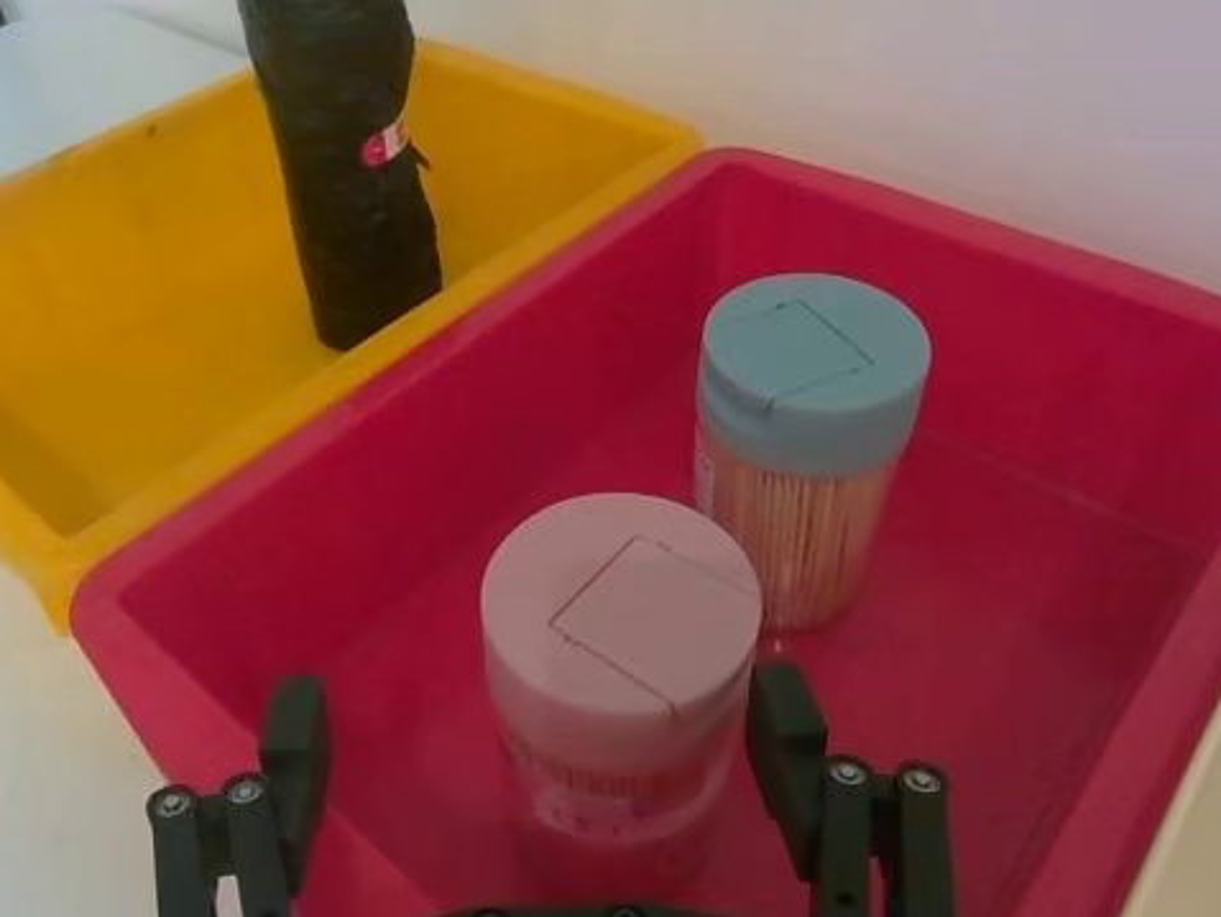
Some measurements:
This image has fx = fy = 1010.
What width must the gripper clear to close on the pink-lidded jar in cm? Leave out the unit. Answer: 4.6
Let me know the depth of the pink-lidded jar. Answer in cm. Leave out the unit. Answer: 17.2
Give me a length estimate for the pink-lidded jar. Answer in cm. Leave out the unit. Answer: 6.6
